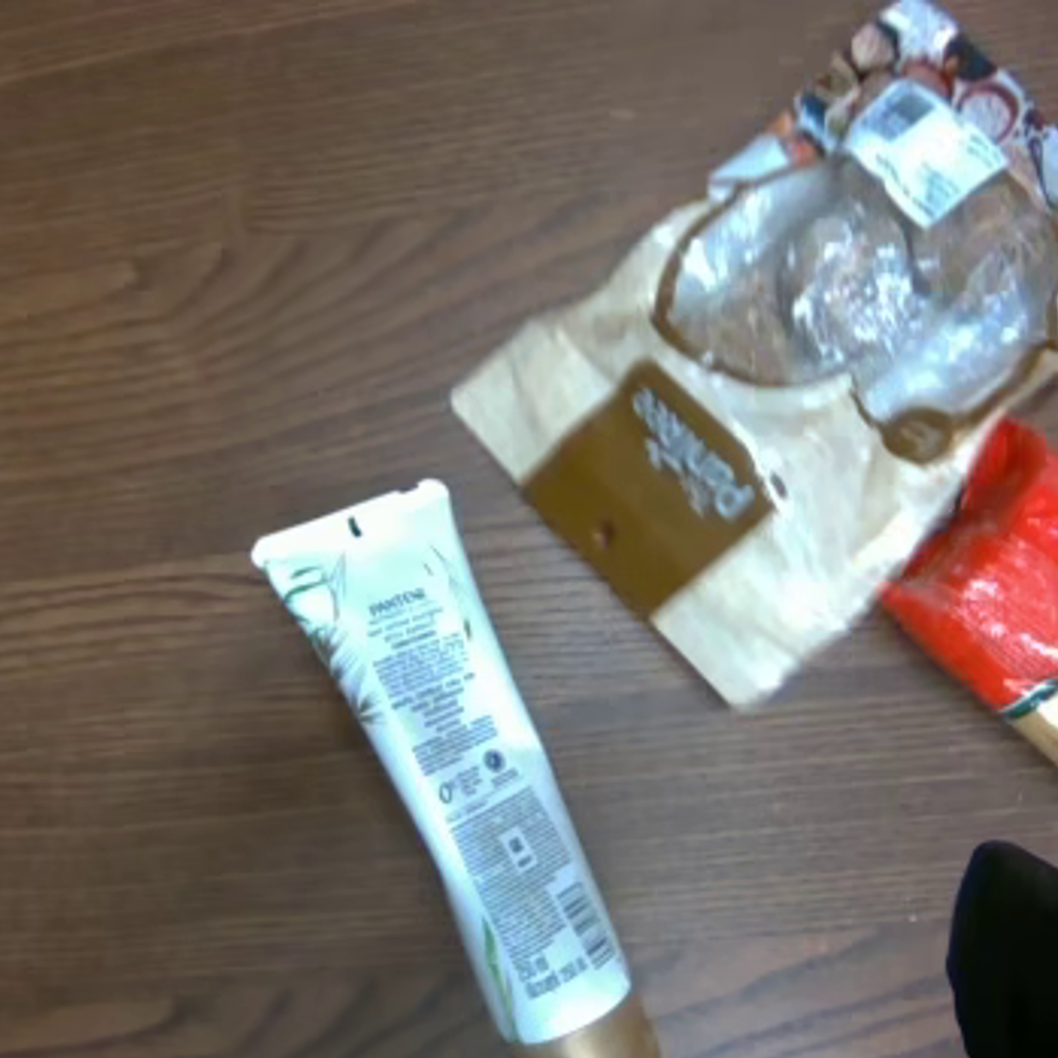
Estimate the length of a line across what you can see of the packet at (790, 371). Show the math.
Actual size ≈ 22.4 cm
Edge pixels: (591, 566), (1044, 124)
Apparent size = sqrt((1044 - 591)^2 + (566 - 124)^2) = 633 px
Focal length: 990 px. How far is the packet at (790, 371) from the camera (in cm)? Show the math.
Depth = focal length * actual size / apparent size = 990 * 22.4 / 633 = 35.0 cm
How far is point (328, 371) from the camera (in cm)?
38.5
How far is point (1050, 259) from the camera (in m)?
0.341
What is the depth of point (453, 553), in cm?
35.8
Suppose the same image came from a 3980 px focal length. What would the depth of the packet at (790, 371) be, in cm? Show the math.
Depth = focal length * actual size / apparent size = 3980 * 22.4 / 633 = 140.8 cm
